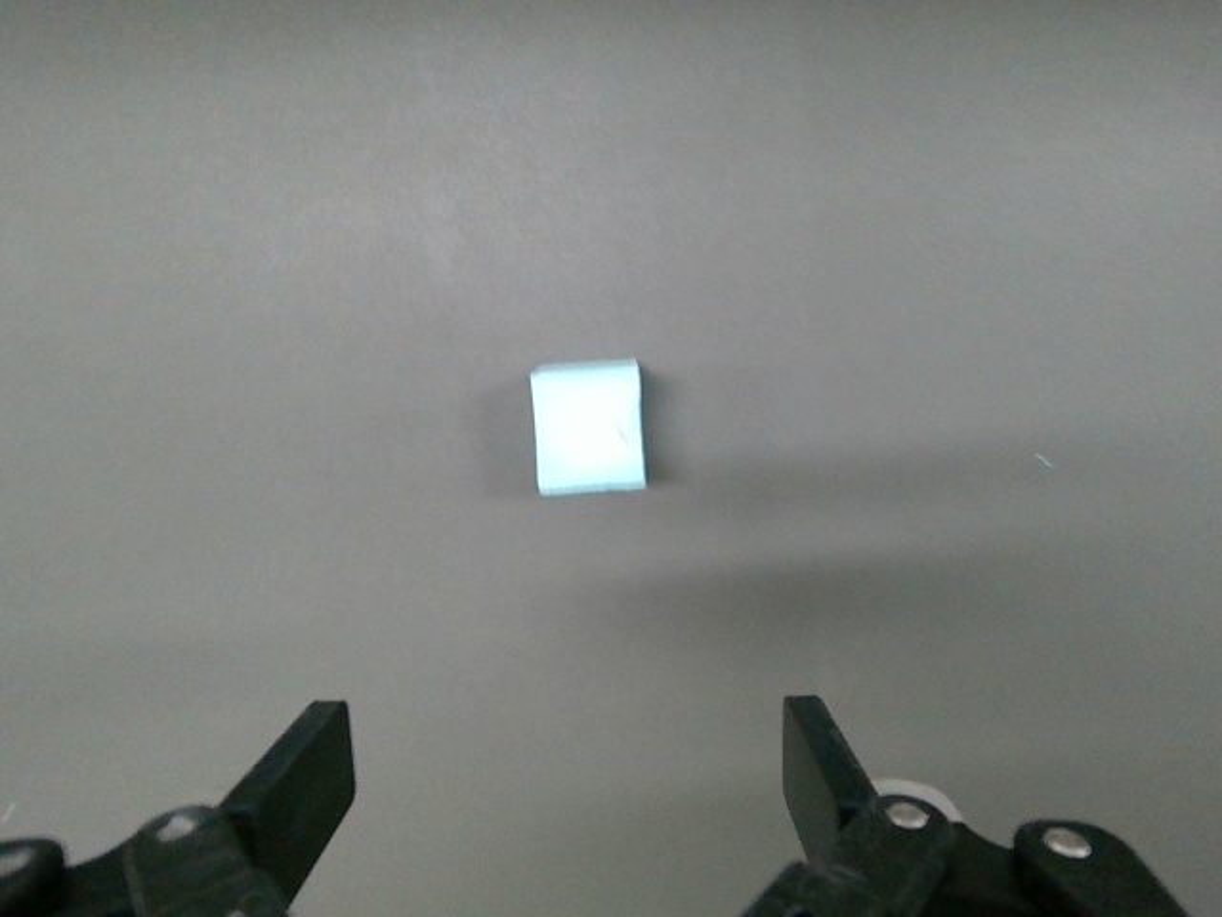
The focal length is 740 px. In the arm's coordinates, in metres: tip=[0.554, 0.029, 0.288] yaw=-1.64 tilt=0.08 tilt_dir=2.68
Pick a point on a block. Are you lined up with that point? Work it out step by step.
Block: pixel (587, 426)
Where the gripper would land: (615, 491)
Offset right in the picture ~ -0.014 m
Offset up in the picture ~ 0.042 m
Picture right, in the arm's axes = (cos(yaw), sin(yaw)) = (cos(-1.64), sin(-1.64)) = (-0.069, -0.998)
Picture up, in the arm's axes = (-sin(yaw), cos(yaw)) = (0.998, -0.069)
Move = offset right * picture right + offset up * picture up = -0.014 * (-0.069, -0.998) + 0.042 * (0.998, -0.069) = (0.043, 0.011) m
New position = tip + move = (0.554, 0.029) + (0.043, 0.011) = (0.597, 0.040) m
Length of the move = sqrt(0.043**2 + 0.011**2) = 0.044 m
Lined up (within 0.02 m)? 0.044 >= 0.02, so no
